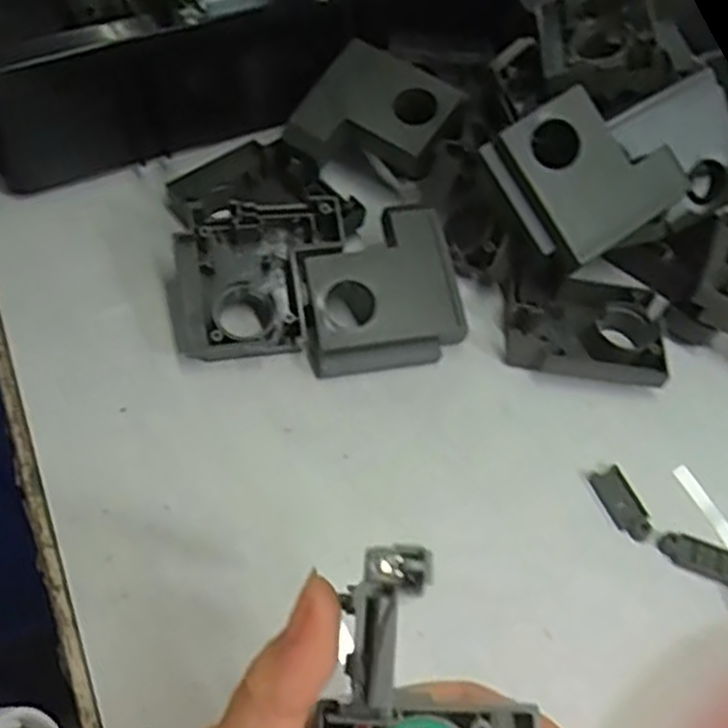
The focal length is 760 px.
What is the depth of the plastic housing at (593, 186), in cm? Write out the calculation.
Opposite edges: (551, 100), (636, 231)
Actual size: about 7.6 cm
Size in pixels = sqrt((636 - 551)^2 + (231 - 100)^2) = 156 px
Depth = focal length * actual size / size in pixels = 760 * 7.6 / 156 = 37.0 cm
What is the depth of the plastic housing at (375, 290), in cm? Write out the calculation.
Opposite edges: (303, 304), (456, 282)
Actual size: about 7.7 cm
Size in pixels = sqrt((456 - 303)^2 + (304 - 282)^2) = 155 px
Depth = focal length * actual size / size in pixels = 760 * 7.7 / 155 = 37.8 cm
